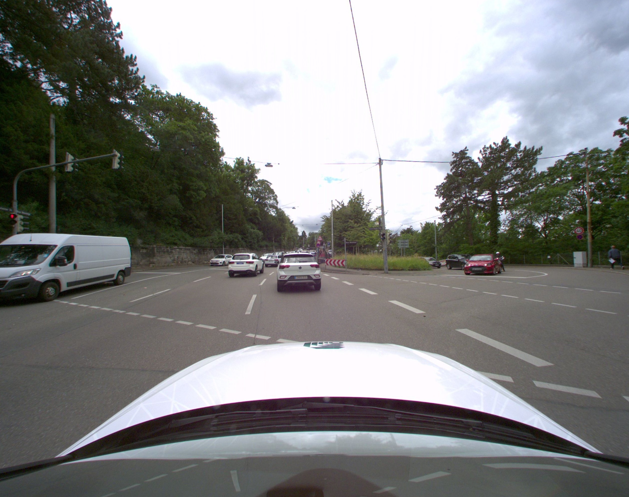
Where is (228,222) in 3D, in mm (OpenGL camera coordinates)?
(-13658, 4124, -39090)

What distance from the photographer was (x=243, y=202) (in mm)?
48448

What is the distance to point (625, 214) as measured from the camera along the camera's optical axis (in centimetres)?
1911

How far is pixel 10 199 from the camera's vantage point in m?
15.4

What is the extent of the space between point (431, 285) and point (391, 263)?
10.5m

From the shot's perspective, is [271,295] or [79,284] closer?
[271,295]

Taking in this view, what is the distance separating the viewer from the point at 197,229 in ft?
105

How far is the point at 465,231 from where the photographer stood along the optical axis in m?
41.4

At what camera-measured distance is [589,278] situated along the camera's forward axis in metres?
11.8

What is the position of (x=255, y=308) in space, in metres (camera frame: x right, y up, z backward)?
(-1.62, -1.64, -6.73)

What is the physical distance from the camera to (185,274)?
18366 mm

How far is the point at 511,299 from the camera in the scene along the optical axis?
6.99 metres

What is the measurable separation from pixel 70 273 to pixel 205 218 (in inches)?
970

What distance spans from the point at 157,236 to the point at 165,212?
262cm

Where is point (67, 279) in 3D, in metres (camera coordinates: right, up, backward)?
(-9.44, -1.19, -9.52)

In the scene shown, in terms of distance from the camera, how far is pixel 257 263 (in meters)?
17.6

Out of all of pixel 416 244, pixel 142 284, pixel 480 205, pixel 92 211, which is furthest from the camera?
pixel 416 244

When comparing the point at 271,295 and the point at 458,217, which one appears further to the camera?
the point at 458,217

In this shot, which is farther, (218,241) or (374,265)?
(218,241)

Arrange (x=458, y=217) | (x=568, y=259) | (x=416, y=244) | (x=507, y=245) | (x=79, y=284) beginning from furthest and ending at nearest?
1. (x=416, y=244)
2. (x=458, y=217)
3. (x=507, y=245)
4. (x=568, y=259)
5. (x=79, y=284)

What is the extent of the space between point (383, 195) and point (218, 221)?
26.0 meters

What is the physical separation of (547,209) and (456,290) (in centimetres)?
2374

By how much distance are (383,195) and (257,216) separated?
39.8m
